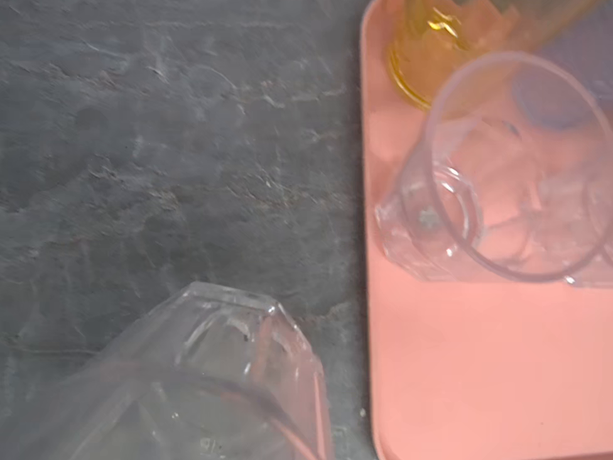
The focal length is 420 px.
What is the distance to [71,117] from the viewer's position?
227 mm

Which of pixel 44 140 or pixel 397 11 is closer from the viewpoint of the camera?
pixel 44 140

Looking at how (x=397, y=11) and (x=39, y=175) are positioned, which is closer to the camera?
(x=39, y=175)

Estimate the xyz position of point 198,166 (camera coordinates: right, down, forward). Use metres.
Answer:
(-0.056, -0.030, 0.232)

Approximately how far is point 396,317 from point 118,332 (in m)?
0.142

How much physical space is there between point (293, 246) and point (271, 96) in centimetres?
8.1

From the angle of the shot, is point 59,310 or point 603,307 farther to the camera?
point 603,307

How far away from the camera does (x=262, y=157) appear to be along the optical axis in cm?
23.8

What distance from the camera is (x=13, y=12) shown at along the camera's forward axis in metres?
0.233

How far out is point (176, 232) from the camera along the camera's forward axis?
22.3 centimetres

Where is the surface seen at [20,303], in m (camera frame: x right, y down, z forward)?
(-0.133, 0.033, 0.207)

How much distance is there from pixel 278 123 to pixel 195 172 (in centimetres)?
5.2

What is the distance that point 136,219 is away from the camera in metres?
0.222

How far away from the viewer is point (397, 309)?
229 mm

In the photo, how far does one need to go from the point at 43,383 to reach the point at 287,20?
0.716 feet

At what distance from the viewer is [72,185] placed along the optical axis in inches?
8.69

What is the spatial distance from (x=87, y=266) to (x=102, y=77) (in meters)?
0.092

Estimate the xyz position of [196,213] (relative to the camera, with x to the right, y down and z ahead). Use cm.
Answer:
(-5.6, -0.7, 22.7)

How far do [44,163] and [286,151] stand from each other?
0.119 metres

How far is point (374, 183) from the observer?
0.239 metres

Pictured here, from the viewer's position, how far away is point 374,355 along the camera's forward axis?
0.217 meters
